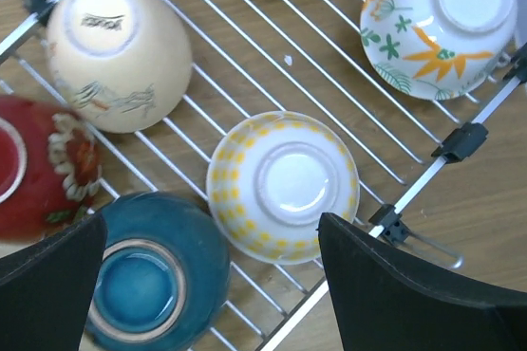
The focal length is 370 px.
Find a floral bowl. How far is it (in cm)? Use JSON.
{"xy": [439, 14], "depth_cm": 25.7}
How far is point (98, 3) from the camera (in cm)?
23.7
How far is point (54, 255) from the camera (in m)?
0.108
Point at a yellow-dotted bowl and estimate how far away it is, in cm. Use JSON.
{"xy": [281, 171], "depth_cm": 24.5}
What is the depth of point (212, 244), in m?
0.258
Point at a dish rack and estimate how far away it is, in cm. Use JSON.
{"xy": [272, 38], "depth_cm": 35.1}
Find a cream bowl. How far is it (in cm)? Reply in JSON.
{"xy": [119, 44], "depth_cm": 23.9}
